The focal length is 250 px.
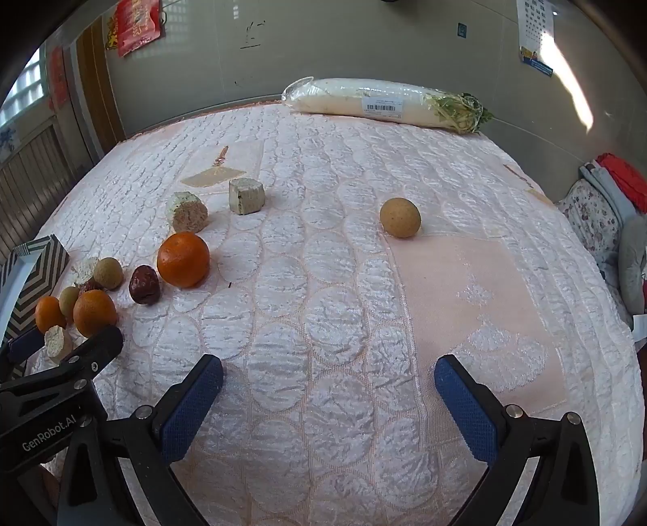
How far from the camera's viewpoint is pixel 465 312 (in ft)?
0.413

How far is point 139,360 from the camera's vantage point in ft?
0.358

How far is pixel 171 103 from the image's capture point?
47.0 centimetres

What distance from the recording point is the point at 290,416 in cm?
9.8

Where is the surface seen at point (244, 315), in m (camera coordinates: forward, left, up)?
(0.128, 0.043, -0.015)

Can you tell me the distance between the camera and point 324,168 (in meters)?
0.221

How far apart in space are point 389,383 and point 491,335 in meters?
0.068

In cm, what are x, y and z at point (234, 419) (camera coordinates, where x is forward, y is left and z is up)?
(9.6, 4.1, -6.0)

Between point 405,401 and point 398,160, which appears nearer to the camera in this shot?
point 405,401

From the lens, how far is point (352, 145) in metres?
0.257

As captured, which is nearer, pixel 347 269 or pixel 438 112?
pixel 347 269

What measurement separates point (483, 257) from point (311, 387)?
0.472 ft

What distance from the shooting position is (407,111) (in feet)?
0.940

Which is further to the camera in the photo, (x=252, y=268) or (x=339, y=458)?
(x=252, y=268)

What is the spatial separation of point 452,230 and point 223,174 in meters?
0.219

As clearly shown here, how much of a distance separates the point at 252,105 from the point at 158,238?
0.423m

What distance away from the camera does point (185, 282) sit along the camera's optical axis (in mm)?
130
